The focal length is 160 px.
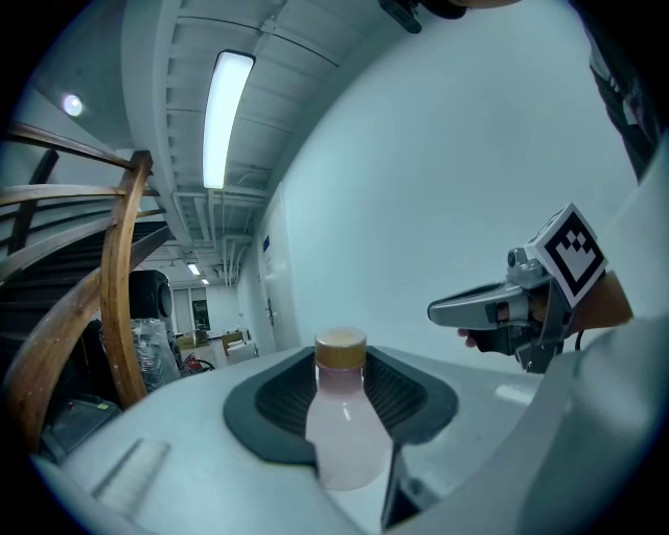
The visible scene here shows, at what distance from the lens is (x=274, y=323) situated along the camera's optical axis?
1.715 meters

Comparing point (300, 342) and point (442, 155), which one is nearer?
point (442, 155)

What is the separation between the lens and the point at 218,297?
3.645 meters

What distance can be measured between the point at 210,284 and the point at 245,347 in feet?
6.401

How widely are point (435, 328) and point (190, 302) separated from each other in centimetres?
511.1

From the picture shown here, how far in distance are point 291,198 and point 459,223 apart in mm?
1102

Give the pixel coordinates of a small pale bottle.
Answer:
(346, 429)

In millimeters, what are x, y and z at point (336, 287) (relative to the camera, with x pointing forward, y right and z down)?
(752, -1, 88)

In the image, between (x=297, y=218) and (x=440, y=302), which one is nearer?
(x=440, y=302)

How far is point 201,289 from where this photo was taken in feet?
11.536

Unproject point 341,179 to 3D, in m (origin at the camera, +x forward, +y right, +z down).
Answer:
(0.674, 0.023, -0.417)

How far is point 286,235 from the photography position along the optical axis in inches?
46.81

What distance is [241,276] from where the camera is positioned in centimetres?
345.4

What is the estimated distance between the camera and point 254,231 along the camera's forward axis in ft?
7.379

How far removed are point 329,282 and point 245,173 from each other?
1643 millimetres

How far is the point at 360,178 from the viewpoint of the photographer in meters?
0.587

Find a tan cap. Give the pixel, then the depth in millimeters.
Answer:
(341,349), 82 millimeters

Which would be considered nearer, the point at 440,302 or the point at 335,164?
the point at 440,302

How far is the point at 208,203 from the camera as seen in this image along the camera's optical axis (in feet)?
4.558
